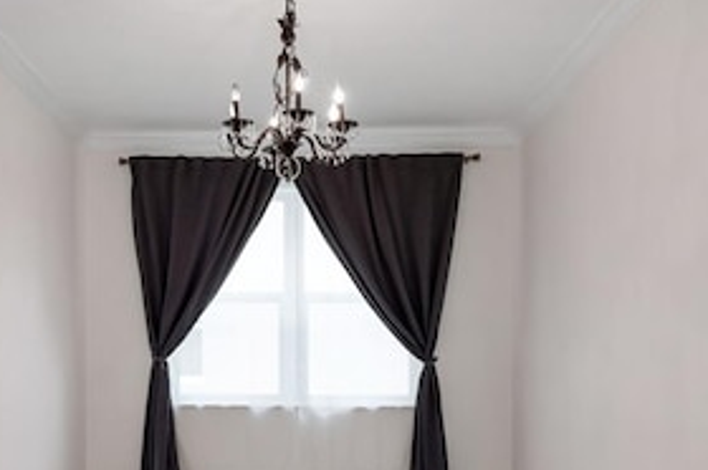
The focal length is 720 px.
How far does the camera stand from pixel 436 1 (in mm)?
3292

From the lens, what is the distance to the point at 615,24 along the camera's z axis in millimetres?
3437

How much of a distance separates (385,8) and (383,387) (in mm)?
2493

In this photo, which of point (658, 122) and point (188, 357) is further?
point (188, 357)

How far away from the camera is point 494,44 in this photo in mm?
3747

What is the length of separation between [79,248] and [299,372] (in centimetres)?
170

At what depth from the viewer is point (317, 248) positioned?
496 cm

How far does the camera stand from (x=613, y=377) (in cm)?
336

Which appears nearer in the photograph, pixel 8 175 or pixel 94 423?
pixel 8 175

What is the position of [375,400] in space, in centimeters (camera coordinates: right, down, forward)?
(14, 114, 479)

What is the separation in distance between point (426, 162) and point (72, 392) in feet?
9.06

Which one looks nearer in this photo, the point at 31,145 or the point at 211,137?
the point at 31,145

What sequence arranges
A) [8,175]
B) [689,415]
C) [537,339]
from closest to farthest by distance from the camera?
[689,415], [8,175], [537,339]

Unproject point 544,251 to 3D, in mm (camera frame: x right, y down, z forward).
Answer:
(1111, 129, 4433)

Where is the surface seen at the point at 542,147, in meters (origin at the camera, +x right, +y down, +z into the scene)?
(1.11, -0.49, 4.61)

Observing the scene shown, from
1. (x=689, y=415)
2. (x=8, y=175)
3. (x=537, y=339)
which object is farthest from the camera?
(x=537, y=339)

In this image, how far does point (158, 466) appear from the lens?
4.43 m

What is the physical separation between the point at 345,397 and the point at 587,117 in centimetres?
226

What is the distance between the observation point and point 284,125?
8.89ft

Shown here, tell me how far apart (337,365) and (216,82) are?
78.2 inches

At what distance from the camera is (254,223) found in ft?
15.7

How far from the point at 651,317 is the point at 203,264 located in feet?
9.12

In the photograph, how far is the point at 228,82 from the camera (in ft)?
13.3
